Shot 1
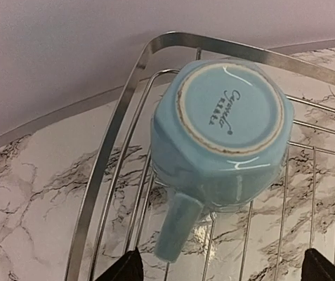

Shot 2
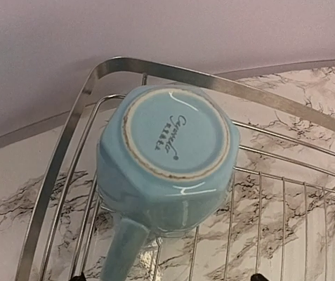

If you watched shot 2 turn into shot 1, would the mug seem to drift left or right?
right
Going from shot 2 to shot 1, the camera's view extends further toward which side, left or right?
left
